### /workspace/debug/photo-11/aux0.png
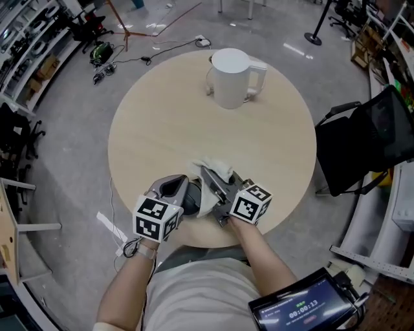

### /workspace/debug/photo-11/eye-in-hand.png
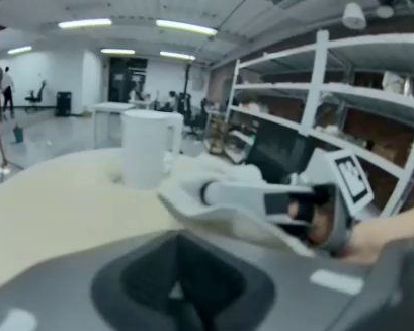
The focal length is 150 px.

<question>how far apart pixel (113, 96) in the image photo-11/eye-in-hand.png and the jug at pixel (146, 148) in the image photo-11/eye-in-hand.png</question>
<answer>approximately 556 cm</answer>
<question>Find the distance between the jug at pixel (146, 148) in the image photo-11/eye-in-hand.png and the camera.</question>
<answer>approximately 42 cm</answer>
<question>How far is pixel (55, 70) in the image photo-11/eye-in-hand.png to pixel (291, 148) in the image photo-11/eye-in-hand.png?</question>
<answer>approximately 551 cm</answer>
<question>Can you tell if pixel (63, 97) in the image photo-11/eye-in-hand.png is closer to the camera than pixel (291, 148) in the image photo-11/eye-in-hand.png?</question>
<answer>no</answer>
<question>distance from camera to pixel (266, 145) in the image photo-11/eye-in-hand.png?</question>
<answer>approximately 128 cm</answer>
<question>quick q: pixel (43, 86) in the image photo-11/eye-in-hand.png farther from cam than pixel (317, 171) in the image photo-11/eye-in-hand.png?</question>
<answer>yes</answer>
